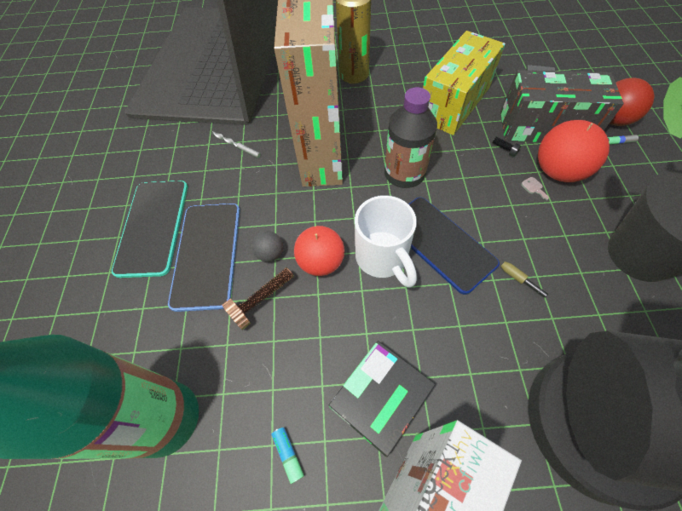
does the plug @ [522, 278] exceed 0.2 meters in distance from the camera
Format: JSON
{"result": true}
distance camera the phone @ [205, 258]
Answer in m. Format: JSON
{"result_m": 0.486}
Tell me which of the spot at [124, 232] and the spot at [647, 386] is more distant from the lens. Format: JSON
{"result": "spot at [124, 232]"}
quick q: the spot at [387, 78] farther from cam than the box @ [462, 79]? Format: JSON
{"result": true}
